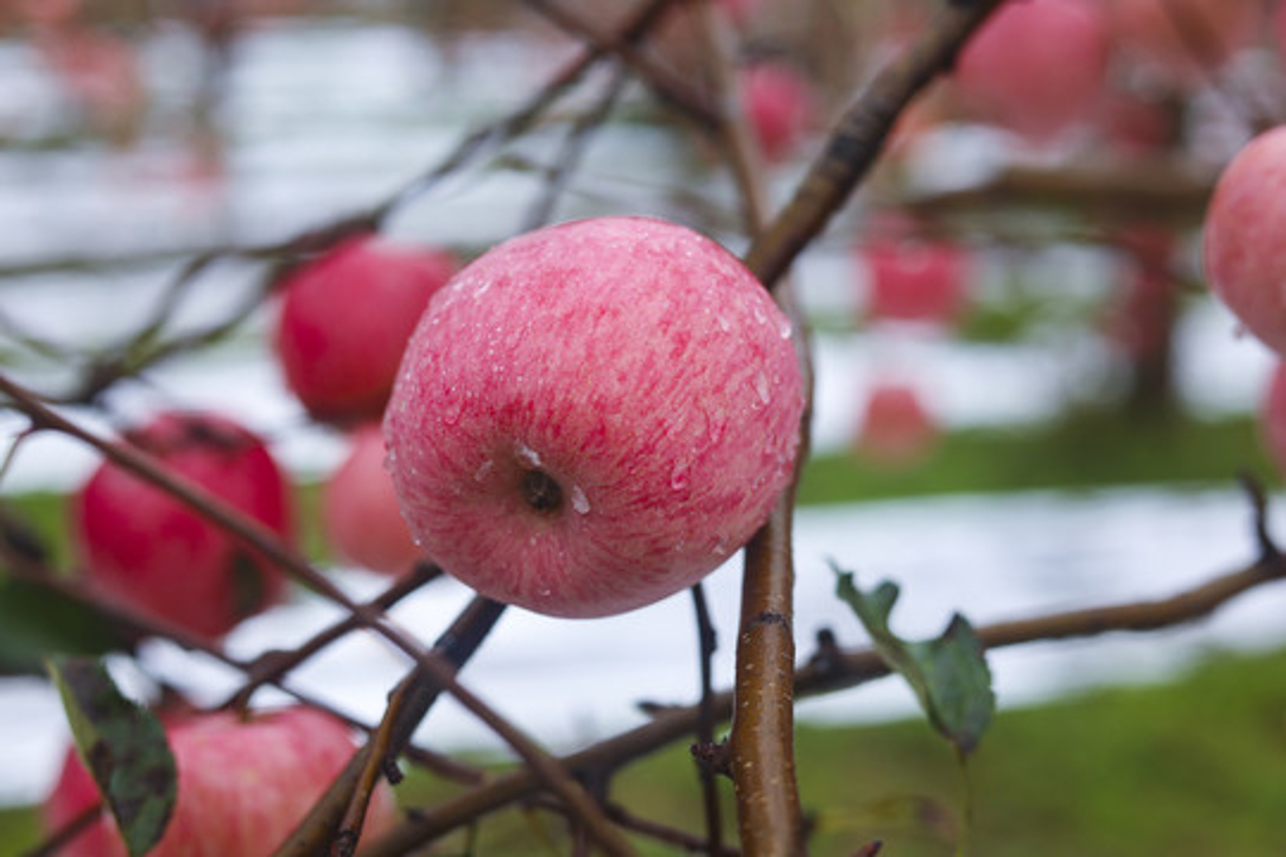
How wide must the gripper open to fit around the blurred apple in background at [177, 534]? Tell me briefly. I'd put it at 7 centimeters.
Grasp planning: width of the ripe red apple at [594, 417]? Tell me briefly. Approximately 8 centimeters.
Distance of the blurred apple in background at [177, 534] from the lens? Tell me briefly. The camera is 69 centimeters from the blurred apple in background at [177, 534].
